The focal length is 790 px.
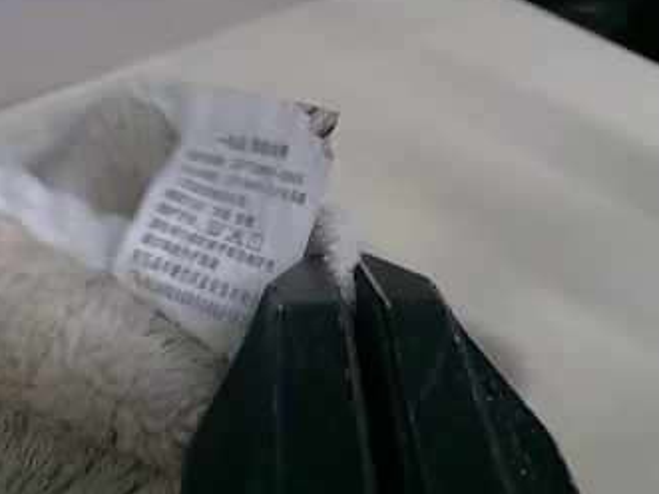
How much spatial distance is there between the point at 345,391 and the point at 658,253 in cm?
33.9

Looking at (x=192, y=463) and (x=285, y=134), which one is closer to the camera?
(x=192, y=463)

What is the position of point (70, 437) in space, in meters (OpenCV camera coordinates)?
(-0.030, 0.022, 0.089)

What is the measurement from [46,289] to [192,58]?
12.60 inches

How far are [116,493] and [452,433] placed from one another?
1.67 inches

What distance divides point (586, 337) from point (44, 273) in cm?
24.7

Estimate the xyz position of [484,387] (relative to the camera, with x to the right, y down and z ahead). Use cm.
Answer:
(1.4, 1.2, 7.1)

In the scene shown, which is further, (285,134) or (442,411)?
(285,134)

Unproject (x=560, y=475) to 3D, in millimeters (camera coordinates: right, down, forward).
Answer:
(19, 19, 66)

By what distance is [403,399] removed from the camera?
0.067 meters

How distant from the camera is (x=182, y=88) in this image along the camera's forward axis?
4.48 inches

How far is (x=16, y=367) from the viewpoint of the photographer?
9.1 cm

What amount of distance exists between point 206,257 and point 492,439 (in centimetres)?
4.4

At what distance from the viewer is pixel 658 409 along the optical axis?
11.21 inches

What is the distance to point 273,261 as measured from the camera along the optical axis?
3.65 inches

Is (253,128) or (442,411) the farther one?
(253,128)

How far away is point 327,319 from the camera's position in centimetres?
7.4

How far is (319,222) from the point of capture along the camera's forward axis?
0.094 meters

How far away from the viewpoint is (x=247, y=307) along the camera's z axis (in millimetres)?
91

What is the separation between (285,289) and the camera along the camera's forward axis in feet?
0.263

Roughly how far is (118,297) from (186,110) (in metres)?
0.029
